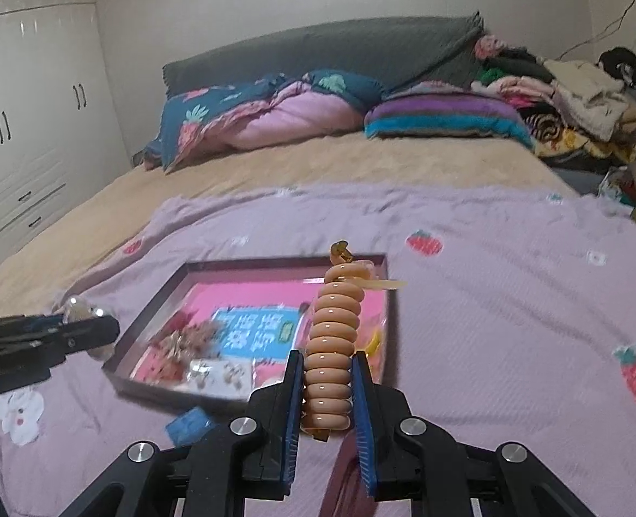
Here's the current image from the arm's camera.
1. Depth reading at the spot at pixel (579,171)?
Around 1.22 metres
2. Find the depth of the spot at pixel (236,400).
Around 0.26 metres
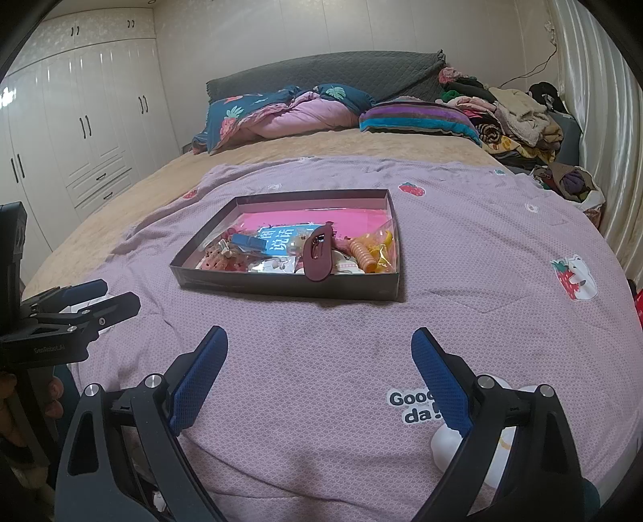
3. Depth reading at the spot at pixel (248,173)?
Around 0.69 metres
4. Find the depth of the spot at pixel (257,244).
Around 0.33 metres
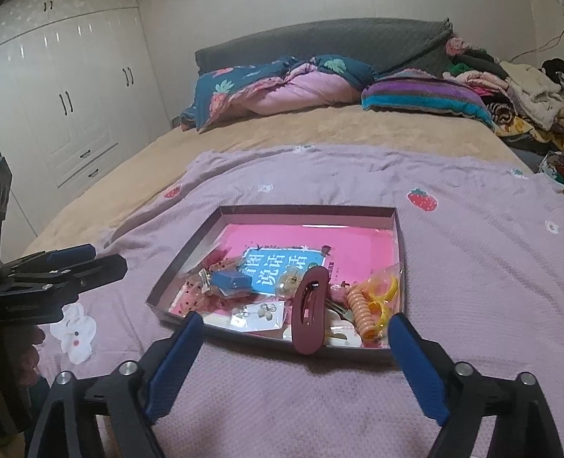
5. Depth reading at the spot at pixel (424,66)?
Around 1.40 metres
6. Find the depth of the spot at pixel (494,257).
Around 0.26 metres
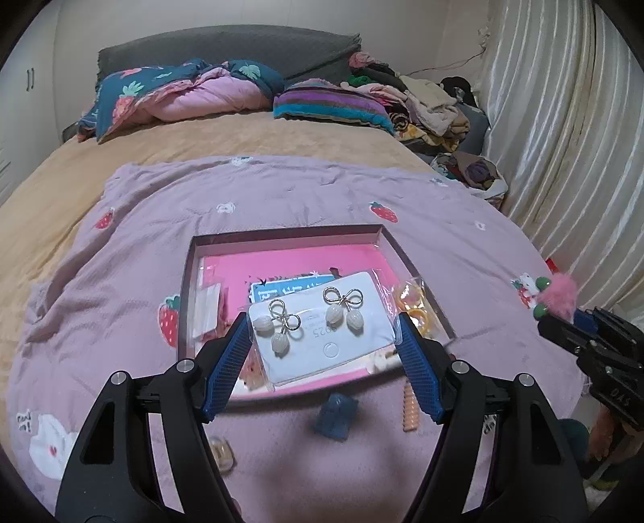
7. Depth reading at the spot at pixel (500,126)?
Around 1.32 metres
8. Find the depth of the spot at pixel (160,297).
Around 0.27 metres
